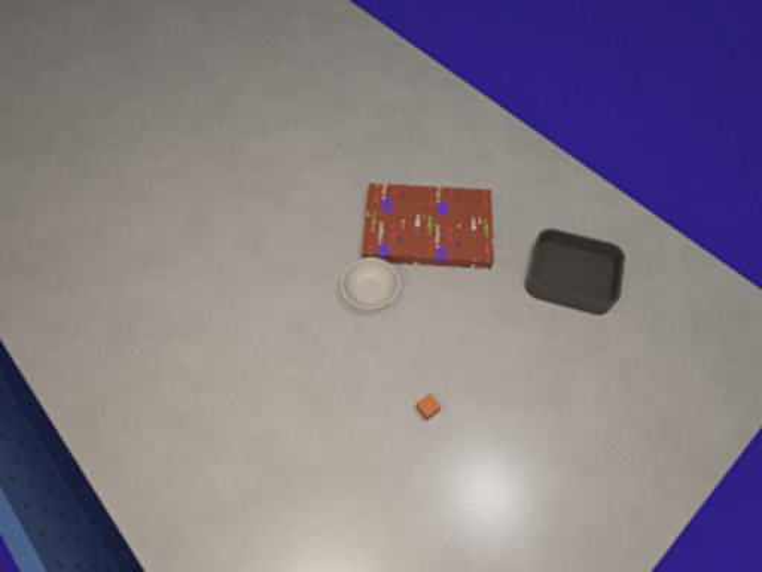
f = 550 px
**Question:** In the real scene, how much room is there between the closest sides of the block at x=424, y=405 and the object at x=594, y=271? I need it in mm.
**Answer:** 230

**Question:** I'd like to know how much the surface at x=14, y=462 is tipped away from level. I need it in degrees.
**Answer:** 90

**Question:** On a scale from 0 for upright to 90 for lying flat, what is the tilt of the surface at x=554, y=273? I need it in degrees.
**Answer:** 90

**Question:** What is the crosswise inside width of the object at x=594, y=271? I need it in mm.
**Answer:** 102

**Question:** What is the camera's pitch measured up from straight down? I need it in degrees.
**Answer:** 29

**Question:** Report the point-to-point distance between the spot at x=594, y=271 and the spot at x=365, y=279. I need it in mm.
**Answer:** 360

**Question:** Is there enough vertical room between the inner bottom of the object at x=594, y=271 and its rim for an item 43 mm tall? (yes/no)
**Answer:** No

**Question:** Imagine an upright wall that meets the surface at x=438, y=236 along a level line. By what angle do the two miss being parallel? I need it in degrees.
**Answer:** 90

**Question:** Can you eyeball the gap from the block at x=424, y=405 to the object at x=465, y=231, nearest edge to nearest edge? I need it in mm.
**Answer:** 217

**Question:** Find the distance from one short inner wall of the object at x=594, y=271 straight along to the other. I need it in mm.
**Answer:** 123

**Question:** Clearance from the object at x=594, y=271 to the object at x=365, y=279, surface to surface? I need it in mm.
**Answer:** 196

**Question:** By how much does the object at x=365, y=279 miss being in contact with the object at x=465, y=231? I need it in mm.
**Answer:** 9

